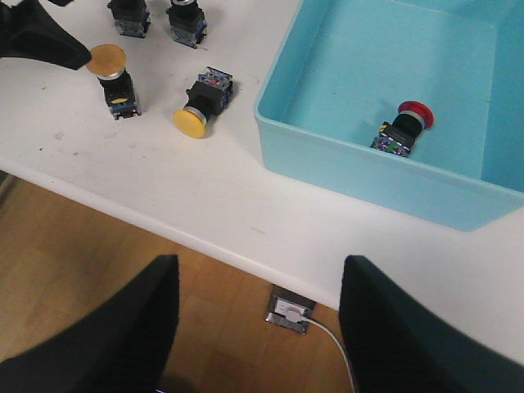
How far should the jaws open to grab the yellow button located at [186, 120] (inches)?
1.5 inches
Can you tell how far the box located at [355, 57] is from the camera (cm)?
49.5 centimetres
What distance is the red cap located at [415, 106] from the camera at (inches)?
16.6 inches
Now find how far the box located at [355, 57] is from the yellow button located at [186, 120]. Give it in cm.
22.5 centimetres
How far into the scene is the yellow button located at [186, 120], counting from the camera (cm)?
42.4 centimetres
